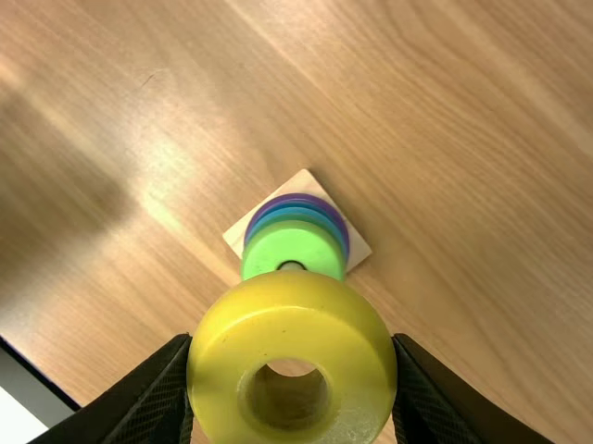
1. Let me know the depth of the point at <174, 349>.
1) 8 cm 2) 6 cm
1
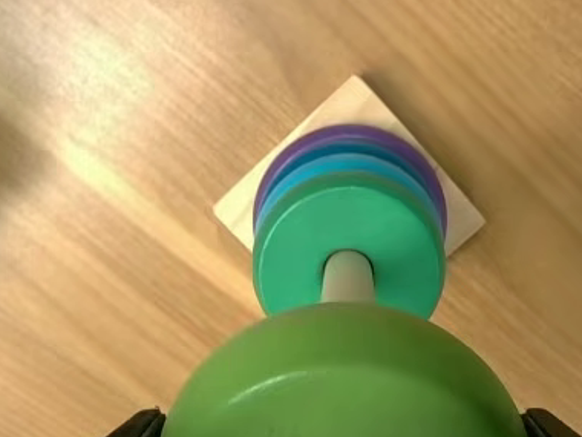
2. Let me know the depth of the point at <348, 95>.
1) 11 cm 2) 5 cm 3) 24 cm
3
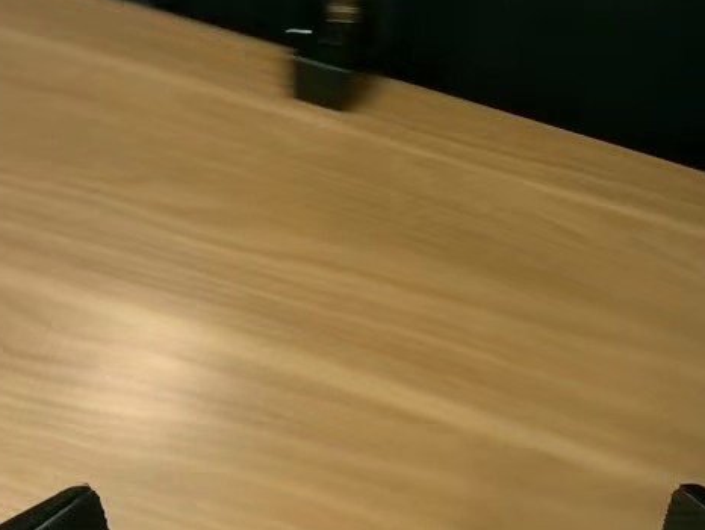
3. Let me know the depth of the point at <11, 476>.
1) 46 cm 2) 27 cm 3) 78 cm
2
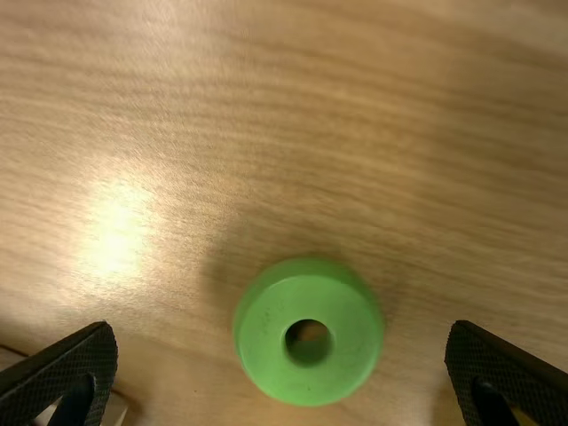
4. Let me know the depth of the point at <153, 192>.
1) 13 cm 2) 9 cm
1
